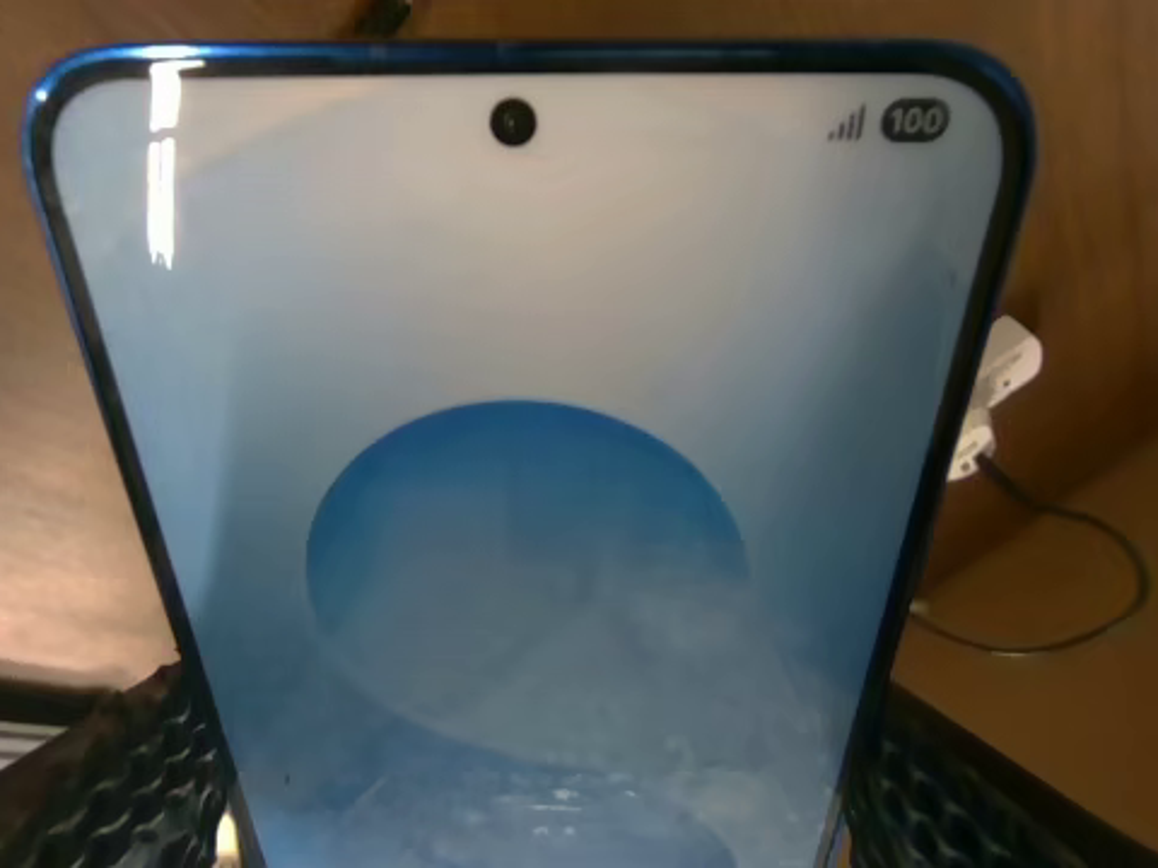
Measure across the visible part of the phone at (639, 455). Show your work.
Actual size: about 7.4 cm
Edge pixels: (117, 455), (949, 455)
Size in the image = 949 - 117 = 832 px
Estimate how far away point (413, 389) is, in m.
0.066
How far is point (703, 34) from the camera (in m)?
0.302
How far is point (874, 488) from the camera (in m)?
0.068
